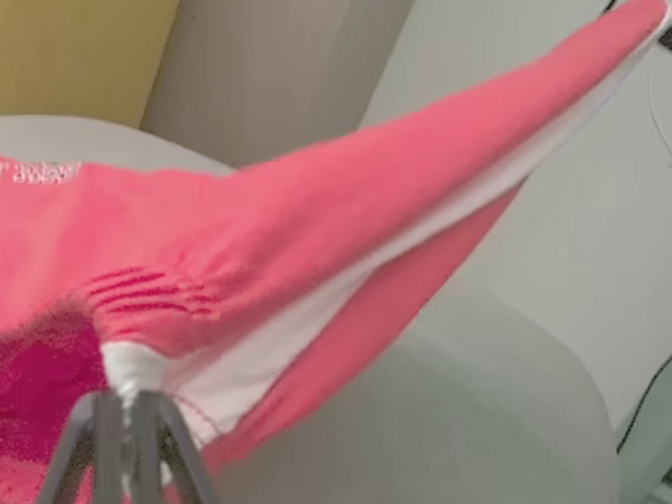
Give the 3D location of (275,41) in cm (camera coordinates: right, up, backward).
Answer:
(-7.4, 24.4, -93.3)

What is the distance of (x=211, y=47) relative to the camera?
0.953m

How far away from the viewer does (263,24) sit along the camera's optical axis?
0.931 metres

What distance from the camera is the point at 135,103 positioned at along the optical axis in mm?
935

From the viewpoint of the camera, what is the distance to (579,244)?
1110 mm

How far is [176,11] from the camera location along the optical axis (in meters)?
0.956

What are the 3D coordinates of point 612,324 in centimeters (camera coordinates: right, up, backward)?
(35.1, -10.1, -112.0)

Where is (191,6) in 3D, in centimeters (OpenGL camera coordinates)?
(-17.5, 29.7, -95.0)

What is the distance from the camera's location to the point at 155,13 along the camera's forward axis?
2.937ft

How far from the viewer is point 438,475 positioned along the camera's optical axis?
12.85 inches

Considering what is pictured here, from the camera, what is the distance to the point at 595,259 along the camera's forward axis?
1.109 metres

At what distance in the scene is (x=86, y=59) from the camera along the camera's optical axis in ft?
2.639
